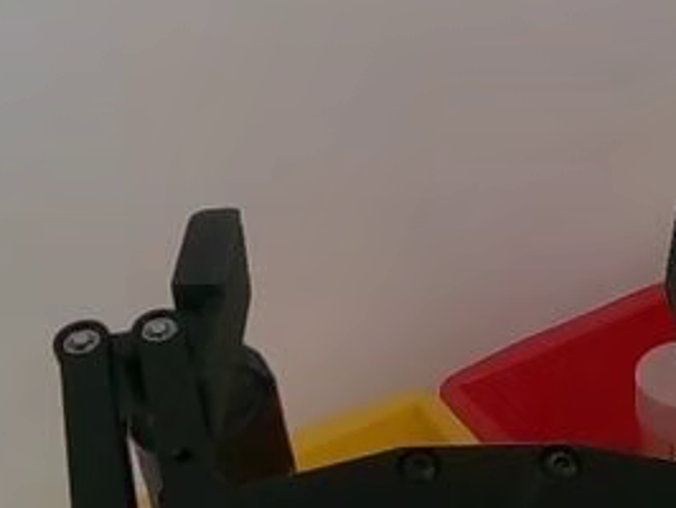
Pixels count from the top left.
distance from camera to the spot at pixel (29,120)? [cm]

42.8 cm

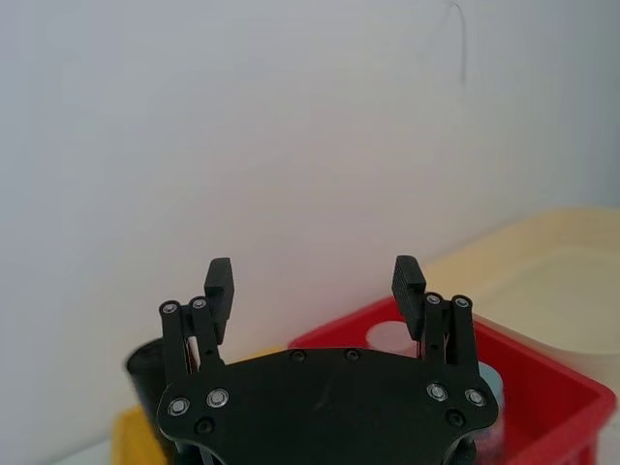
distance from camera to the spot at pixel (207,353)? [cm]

13.5 cm

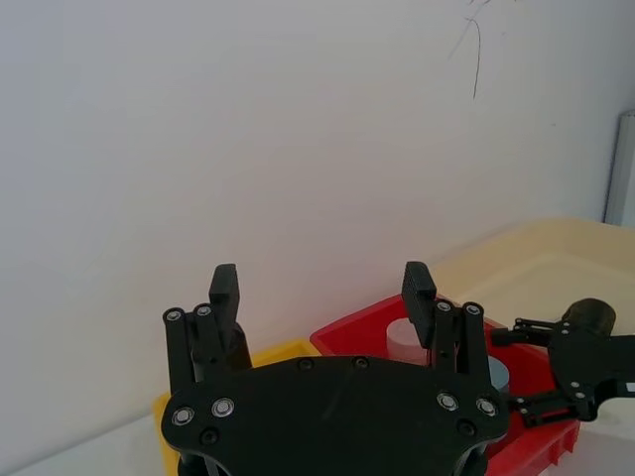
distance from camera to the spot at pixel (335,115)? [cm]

48.2 cm

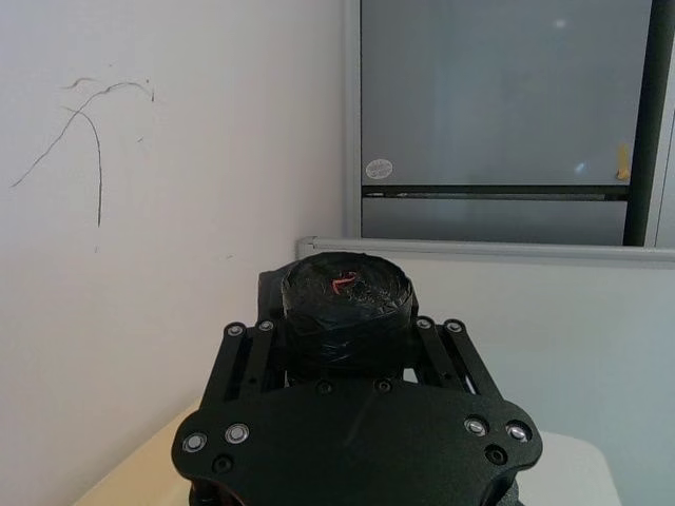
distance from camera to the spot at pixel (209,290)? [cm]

56.3 cm

